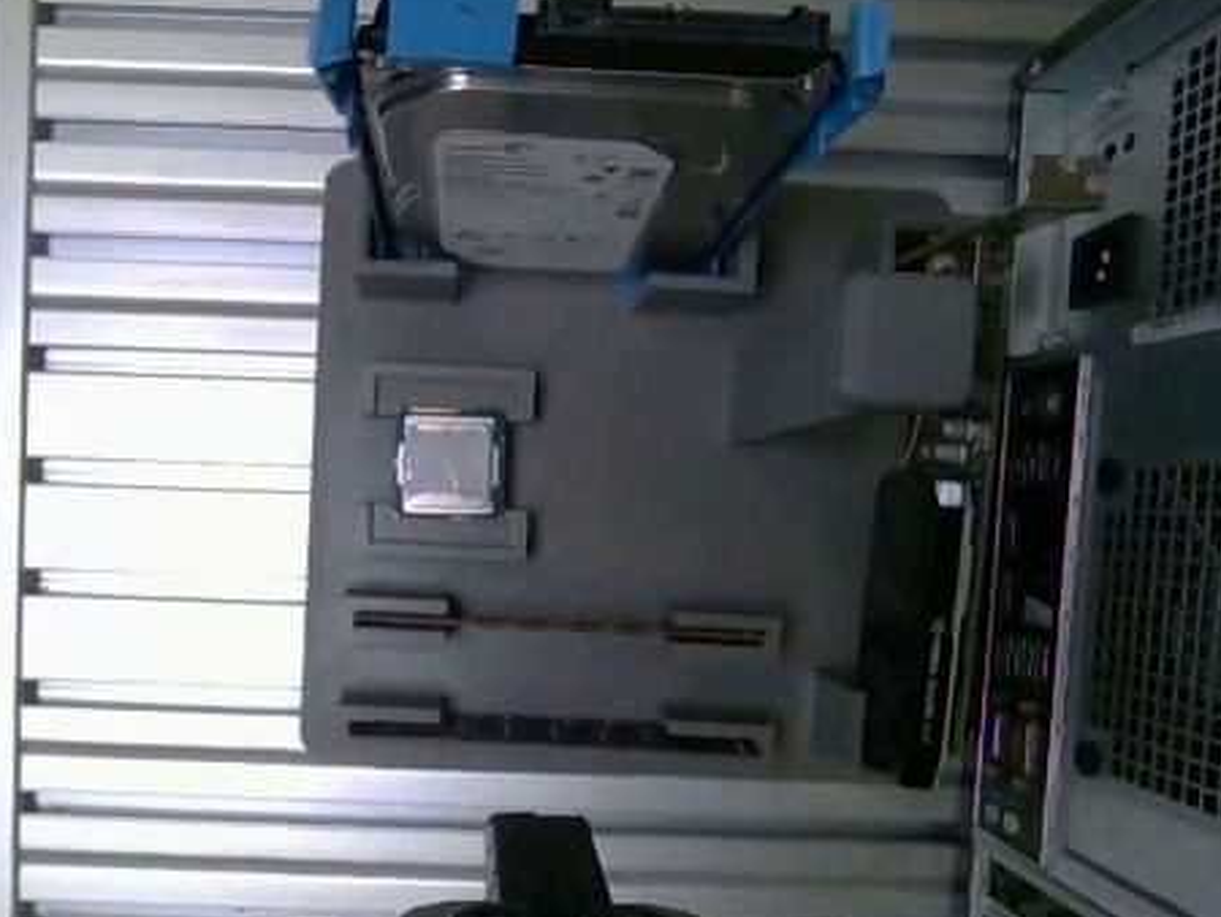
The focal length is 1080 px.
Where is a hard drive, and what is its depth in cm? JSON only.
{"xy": [582, 177], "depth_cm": 27.1}
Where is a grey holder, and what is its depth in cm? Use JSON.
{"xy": [682, 492], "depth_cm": 36.8}
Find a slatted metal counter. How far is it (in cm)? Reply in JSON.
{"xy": [164, 299], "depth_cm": 37.4}
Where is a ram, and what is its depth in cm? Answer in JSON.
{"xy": [554, 725], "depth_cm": 37.0}
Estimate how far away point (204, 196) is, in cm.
37.3
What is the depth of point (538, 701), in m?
0.37
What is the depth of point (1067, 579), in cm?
32.1
